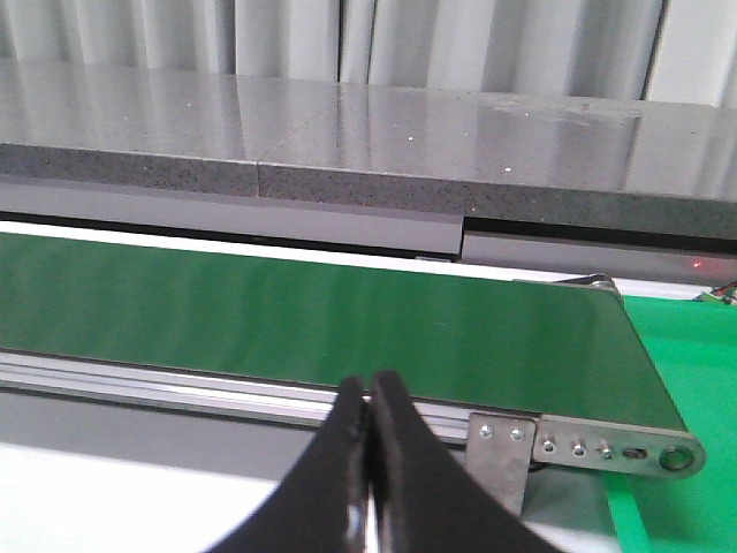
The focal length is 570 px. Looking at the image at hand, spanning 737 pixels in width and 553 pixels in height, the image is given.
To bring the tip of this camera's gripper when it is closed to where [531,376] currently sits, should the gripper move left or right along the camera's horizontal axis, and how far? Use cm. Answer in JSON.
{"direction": "right", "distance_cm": 9.2}

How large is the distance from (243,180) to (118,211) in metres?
0.162

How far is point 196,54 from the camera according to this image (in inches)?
50.45

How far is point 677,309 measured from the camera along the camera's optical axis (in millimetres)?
481

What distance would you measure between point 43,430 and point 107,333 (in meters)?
0.088

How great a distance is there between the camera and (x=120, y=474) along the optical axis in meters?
0.342

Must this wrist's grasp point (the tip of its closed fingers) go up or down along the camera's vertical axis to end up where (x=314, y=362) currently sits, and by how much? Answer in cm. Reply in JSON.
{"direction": "down", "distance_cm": 2.6}

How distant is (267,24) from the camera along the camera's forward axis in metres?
1.211

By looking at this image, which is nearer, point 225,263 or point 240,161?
point 225,263

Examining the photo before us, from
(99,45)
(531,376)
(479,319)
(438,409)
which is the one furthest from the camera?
(99,45)

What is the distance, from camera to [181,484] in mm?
337

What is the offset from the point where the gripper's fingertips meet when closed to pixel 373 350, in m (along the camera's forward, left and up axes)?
(0.225, -0.002, -0.021)

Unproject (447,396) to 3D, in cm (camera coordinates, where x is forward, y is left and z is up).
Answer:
(30.5, -4.4, -7.2)

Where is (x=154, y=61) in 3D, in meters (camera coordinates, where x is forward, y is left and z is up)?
(1.266, 0.465, 0.446)

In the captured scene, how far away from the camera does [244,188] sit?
0.609m

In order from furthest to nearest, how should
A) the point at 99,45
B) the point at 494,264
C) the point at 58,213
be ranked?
the point at 99,45, the point at 58,213, the point at 494,264

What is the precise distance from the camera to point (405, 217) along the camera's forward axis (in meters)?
0.609

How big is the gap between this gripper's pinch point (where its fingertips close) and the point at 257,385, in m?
0.208

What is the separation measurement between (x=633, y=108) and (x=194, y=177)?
779 mm

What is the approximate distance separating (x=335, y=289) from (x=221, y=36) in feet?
3.311

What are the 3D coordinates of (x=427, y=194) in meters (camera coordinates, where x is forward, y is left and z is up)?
(0.581, -0.065, 0.071)

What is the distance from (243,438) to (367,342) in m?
0.107

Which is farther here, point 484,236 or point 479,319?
point 484,236

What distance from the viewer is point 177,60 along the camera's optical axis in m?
1.281

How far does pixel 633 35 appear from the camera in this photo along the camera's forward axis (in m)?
1.082

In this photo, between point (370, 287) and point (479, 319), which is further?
point (370, 287)

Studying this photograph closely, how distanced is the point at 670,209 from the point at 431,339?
1.093 ft
